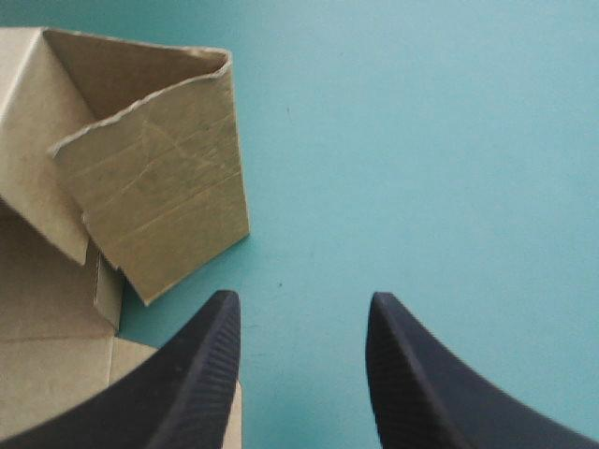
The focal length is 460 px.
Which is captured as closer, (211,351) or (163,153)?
(211,351)

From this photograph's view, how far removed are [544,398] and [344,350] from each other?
153 millimetres

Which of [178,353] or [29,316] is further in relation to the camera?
[29,316]

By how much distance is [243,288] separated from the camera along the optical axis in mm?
378

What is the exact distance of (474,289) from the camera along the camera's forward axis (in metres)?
0.383

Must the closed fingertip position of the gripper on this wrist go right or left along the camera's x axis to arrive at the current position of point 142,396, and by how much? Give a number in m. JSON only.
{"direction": "left", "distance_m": 0.025}

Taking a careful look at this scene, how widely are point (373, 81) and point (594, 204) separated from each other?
23.0 centimetres

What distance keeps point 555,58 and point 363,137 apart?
0.225 meters

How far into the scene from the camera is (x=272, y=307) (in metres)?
0.371

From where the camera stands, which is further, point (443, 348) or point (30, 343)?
point (30, 343)

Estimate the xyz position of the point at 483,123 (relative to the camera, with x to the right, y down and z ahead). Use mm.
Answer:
(178, -76, 448)

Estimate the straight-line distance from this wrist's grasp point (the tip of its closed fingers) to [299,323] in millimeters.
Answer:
252

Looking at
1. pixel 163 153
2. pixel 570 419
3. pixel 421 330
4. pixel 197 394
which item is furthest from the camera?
pixel 570 419

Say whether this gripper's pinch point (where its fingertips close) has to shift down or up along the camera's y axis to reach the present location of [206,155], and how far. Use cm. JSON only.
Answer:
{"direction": "up", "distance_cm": 6.1}

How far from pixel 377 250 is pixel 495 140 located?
0.162 m

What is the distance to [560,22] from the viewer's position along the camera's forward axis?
1.642 feet

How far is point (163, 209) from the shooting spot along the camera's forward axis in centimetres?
29.5

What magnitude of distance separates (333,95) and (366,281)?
0.610 ft

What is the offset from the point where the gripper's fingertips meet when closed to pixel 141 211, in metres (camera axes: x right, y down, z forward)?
(-0.097, -0.027, 0.162)

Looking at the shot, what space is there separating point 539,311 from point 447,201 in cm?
11.5

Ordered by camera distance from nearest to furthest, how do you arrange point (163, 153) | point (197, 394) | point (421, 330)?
point (197, 394) → point (421, 330) → point (163, 153)

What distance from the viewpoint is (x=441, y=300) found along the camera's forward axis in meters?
0.379

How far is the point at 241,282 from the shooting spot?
1.246 feet

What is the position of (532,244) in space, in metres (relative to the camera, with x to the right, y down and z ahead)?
(0.200, 0.036, 0.400)

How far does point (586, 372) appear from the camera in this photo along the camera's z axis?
36.0 centimetres

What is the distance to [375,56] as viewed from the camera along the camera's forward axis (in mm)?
476

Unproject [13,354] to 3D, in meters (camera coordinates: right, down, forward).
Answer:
(-0.215, 0.115, 0.352)
